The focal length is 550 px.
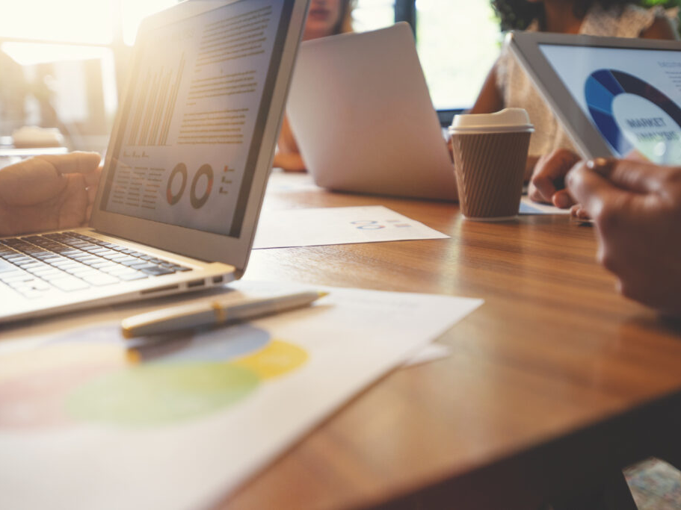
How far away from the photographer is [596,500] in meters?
0.65

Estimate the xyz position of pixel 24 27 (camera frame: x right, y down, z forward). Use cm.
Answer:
(-176, -127, 303)

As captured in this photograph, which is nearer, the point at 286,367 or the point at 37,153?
the point at 286,367

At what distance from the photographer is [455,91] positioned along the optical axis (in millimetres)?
2587

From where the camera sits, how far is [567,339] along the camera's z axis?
1.06 feet

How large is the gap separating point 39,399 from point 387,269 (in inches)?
12.5

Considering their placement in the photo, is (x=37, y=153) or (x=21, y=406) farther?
(x=37, y=153)

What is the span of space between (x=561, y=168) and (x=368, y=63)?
0.36 m

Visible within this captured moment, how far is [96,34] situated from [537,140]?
8.99 feet

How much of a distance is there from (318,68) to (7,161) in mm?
623

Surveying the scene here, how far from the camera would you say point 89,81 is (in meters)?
3.65

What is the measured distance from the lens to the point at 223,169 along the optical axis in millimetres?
515

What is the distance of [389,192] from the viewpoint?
3.58 ft

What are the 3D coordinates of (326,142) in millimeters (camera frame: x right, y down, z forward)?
(-29, -234, 1129)

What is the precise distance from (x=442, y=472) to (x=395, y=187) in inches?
34.9

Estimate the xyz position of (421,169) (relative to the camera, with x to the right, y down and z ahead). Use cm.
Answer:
(14, -15, 97)

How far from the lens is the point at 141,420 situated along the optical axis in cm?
24

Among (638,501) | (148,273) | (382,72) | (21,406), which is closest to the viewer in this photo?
(21,406)

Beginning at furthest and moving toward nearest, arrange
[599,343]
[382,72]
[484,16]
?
[484,16] > [382,72] > [599,343]

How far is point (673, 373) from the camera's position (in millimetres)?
272

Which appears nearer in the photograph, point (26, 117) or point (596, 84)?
point (596, 84)

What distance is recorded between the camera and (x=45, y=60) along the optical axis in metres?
3.31

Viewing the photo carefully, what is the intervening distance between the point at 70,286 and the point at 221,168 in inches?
6.7
